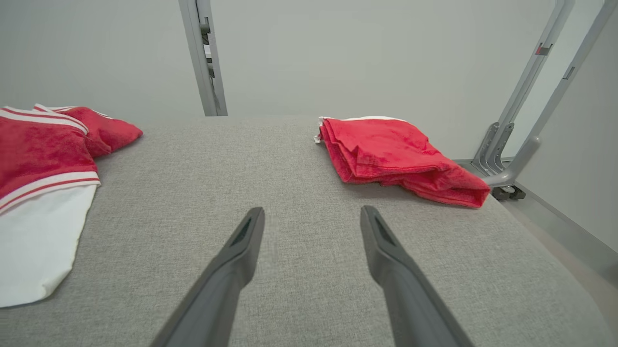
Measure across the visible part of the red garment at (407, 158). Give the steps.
Physical span: about 15.6 cm
Edges: (324, 140), (467, 171)
Apparent span = sqrt((467 - 324)^2 + (171 - 140)^2) = 146 px
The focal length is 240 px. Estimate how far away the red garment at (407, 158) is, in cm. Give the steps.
Depth = focal length * physical span / apparent span = 240 * 15.6 / 146 = 25.6 cm
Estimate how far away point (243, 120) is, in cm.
36.5
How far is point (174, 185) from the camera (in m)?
0.24
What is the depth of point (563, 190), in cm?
67.0
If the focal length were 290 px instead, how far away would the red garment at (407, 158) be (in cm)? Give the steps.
Depth = focal length * physical span / apparent span = 290 * 15.6 / 146 = 31.0 cm
